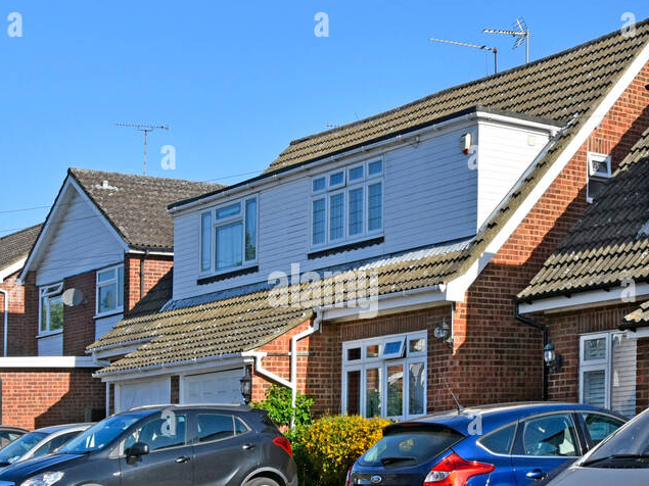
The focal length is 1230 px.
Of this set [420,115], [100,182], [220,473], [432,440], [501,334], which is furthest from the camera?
[100,182]

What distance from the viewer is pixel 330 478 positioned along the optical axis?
1809cm

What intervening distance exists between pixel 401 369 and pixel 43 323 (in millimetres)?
16979

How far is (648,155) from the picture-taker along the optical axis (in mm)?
19879

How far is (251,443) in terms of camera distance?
16107 mm

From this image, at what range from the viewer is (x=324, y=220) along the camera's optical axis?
23.4m

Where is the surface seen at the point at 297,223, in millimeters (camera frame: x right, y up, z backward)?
(-517, 382, -24024)

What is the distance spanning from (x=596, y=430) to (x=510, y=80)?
523 inches

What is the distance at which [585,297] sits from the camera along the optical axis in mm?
17044

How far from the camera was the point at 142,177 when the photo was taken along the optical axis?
35.3 m

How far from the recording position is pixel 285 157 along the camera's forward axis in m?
27.6

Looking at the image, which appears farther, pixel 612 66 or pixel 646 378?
pixel 612 66

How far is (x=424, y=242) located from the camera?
2064 cm

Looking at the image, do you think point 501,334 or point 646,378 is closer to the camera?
point 646,378

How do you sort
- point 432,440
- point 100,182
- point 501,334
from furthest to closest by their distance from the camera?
point 100,182 > point 501,334 > point 432,440

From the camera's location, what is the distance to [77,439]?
1606 centimetres

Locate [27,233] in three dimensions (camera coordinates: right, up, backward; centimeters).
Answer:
(-1001, 32, -4155)

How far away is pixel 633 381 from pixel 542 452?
231 inches

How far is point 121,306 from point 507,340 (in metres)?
14.0

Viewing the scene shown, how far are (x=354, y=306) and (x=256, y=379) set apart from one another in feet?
7.08

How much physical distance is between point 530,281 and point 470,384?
6.15ft

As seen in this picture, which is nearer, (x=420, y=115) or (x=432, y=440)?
(x=432, y=440)

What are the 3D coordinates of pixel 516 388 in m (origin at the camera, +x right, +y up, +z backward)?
(3.00, -2.27, -19.12)
